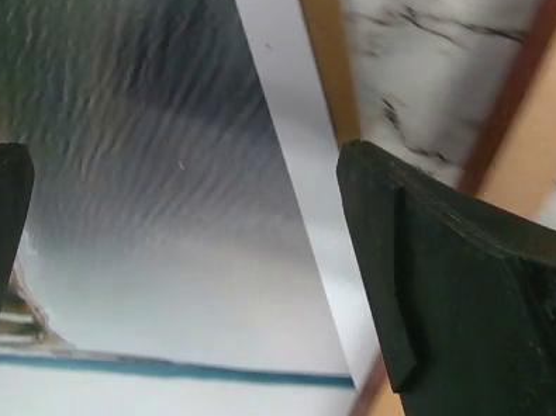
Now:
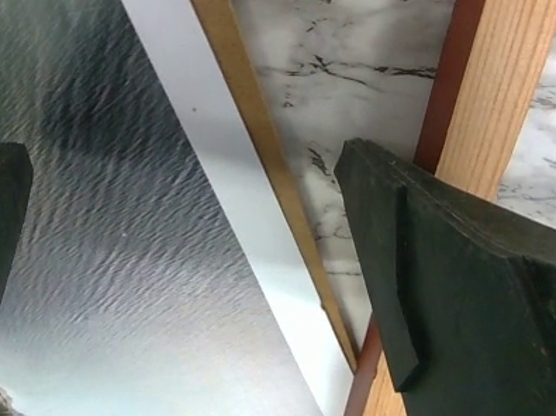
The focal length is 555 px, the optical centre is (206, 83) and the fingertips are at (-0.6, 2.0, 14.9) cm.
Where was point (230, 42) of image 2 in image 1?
out of view
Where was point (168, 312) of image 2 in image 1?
[214, 246]
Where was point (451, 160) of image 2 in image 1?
[521, 131]
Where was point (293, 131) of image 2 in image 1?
[370, 80]
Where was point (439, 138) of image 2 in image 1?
[513, 107]
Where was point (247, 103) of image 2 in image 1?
[324, 49]
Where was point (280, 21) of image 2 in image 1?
out of view
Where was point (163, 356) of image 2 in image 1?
[204, 288]
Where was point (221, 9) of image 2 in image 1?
out of view
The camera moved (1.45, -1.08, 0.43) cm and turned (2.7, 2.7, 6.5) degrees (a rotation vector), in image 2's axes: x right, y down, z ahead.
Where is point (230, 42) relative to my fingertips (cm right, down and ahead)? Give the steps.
Same point in image 1: out of view, so can't triangulate
Depth ≈ 13.7 cm
Right of the camera = (x - centre x) × depth / focal length = (230 - 206) × 13.7 / 555 = 0.6 cm
Down from the camera = (y - centre y) × depth / focal length = (42 - 83) × 13.7 / 555 = -1.0 cm
Offset = (right, down, depth) - fingertips = (0.6, -1.0, 13.7) - (-0.6, 2.0, 14.9) = (1.2, -3.0, -1.2) cm
Would closing now pinch that exact spot? no
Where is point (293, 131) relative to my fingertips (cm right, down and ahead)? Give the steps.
Same point in image 1: (370, 80)
Lens distortion: small
Corrected for the turn = (370, 80) rotated by (-2.7, -2.7, -6.5) degrees = (342, 89)
Parallax in x = 342 - 293 = 49 px
Pixels from centre = 342 - 206 = 136 px
Depth = (focal length × move right - pixels from centre × move ahead) / parallax = (555 × 1.45 - 136 × 0.43) / 49 = (804.75 - 58.48) / 49 = 746.27 / 49 = 15.2 cm
Right of the camera = (x - centre x) × depth / focal length = (293 - 206) × 15.2 / 555 = 2.4 cm
Down from the camera = (y - centre y) × depth / focal length = (131 - 83) × 15.2 / 555 = 1.3 cm
Offset = (right, down, depth) - fingertips = (2.4, 1.3, 15.2) - (-0.6, 2.0, 14.9) = (3.0, -0.7, 0.3) cm
Would closing now pinch that exact spot? maybe
